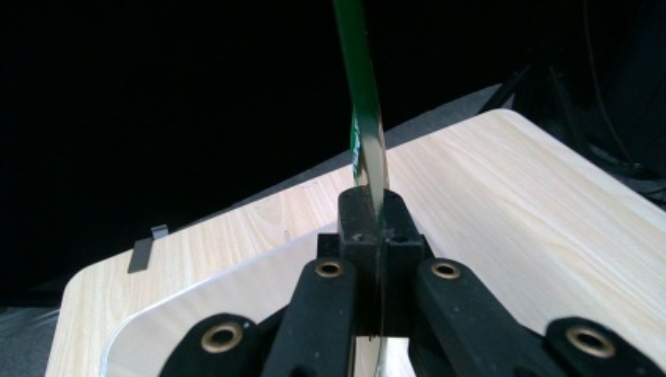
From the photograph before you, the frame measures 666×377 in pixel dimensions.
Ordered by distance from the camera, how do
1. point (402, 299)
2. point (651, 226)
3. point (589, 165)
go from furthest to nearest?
point (589, 165) → point (651, 226) → point (402, 299)

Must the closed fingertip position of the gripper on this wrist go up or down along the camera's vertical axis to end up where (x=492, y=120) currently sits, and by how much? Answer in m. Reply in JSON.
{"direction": "up", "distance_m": 0.100}

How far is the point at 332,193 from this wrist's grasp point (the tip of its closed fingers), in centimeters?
30.4

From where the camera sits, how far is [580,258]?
313mm

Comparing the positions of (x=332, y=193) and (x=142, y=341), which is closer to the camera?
(x=142, y=341)

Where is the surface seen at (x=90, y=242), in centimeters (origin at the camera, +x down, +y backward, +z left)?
(15.2, -95.0, 67.9)

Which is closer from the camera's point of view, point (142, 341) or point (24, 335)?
point (142, 341)

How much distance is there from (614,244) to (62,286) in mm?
1430

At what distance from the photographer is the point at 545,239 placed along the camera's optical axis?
0.331m

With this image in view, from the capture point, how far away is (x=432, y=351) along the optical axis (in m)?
0.067

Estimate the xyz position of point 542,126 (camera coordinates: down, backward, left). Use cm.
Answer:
(-24.6, -134.7, -83.4)

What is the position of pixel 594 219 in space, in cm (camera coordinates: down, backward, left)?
(3.1, -33.9, -26.2)

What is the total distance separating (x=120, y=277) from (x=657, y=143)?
1429mm

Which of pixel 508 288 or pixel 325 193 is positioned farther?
pixel 325 193

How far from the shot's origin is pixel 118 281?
37.7 cm

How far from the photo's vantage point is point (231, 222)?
1.348ft

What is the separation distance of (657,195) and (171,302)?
4.889 feet

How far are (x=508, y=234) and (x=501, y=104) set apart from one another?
1.119 m

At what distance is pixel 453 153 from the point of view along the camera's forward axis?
43.3 centimetres

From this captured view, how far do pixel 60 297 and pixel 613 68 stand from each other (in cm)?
193.3

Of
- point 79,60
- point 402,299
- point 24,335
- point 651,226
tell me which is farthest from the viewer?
point 24,335

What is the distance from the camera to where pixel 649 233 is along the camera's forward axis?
32.0 cm

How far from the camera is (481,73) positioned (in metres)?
1.214

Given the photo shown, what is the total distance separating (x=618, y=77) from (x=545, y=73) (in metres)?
0.204

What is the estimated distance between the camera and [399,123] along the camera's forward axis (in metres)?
1.229

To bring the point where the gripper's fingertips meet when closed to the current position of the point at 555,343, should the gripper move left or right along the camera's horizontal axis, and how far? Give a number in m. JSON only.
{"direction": "right", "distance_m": 0.026}

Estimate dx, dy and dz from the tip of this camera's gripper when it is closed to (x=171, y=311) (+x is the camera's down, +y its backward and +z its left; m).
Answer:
(0.085, -0.139, 0.128)
